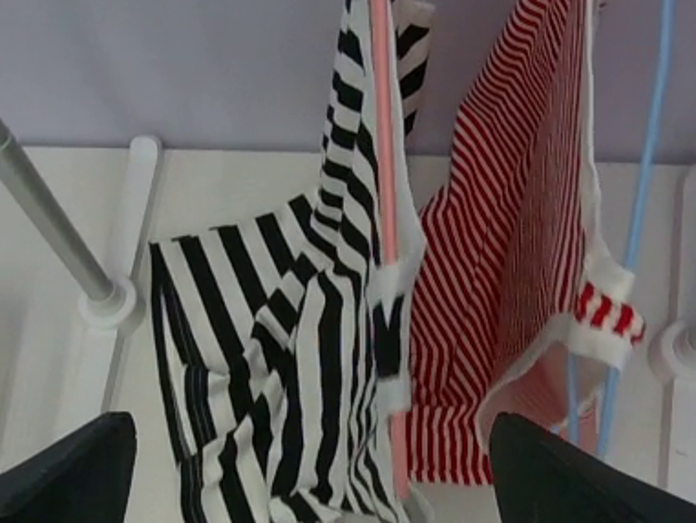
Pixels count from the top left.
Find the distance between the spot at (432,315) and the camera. 63.2 cm
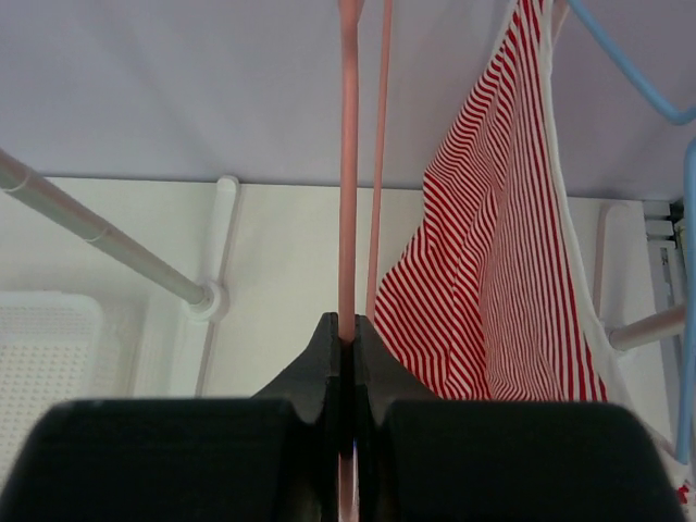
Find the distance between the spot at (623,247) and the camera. 54.6 cm
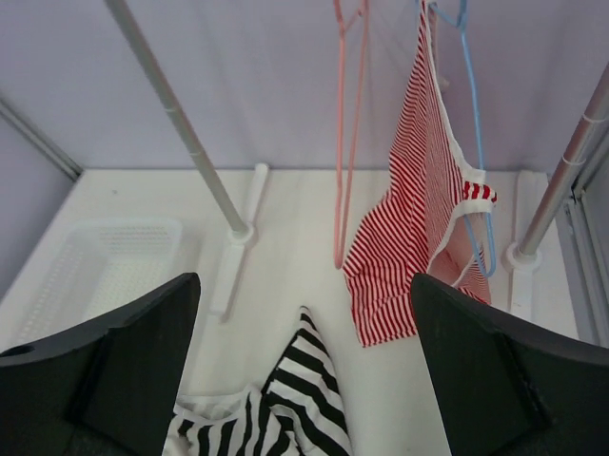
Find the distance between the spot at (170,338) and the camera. 11.9 cm
